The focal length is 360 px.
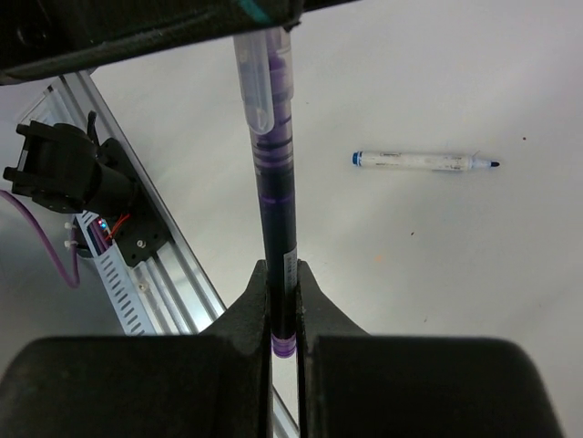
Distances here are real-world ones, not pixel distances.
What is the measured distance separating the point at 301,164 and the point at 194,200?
0.479 ft

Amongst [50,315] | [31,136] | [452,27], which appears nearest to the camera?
[31,136]

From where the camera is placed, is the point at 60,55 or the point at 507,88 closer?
the point at 60,55

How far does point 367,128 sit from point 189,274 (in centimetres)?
26.7

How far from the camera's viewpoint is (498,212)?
32.7 centimetres

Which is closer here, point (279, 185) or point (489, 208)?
point (279, 185)

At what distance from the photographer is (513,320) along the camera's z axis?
0.303 meters

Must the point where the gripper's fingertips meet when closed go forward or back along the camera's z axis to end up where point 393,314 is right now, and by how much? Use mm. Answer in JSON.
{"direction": "forward", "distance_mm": 189}

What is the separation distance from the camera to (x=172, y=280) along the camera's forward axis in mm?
436

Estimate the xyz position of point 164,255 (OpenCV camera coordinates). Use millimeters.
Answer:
(-158, 45, 448)

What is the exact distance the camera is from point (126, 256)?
1.504 feet

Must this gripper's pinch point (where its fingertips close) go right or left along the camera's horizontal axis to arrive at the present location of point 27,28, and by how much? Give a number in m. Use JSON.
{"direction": "left", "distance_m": 0.052}

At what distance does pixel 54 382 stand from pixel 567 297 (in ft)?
1.203

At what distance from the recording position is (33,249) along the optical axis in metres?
0.539

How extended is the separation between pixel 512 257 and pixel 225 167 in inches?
12.80

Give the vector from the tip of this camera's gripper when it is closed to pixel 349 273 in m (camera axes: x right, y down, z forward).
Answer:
(0.062, 0.033, 0.213)

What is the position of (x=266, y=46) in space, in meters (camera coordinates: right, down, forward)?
(-0.004, -0.033, 0.068)

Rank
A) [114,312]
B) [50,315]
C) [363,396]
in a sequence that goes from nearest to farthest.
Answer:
1. [363,396]
2. [114,312]
3. [50,315]

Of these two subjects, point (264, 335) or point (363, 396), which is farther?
point (264, 335)

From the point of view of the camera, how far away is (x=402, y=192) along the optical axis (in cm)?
36.2

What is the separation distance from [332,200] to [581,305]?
234mm

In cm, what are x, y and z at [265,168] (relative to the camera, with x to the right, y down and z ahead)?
(-0.6, -1.2, 8.6)

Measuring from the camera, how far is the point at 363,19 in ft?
1.404

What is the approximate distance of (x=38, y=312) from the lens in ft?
1.653

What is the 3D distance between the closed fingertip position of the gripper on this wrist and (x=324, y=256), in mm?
230

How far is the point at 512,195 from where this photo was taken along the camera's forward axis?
0.326 m

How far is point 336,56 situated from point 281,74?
398mm
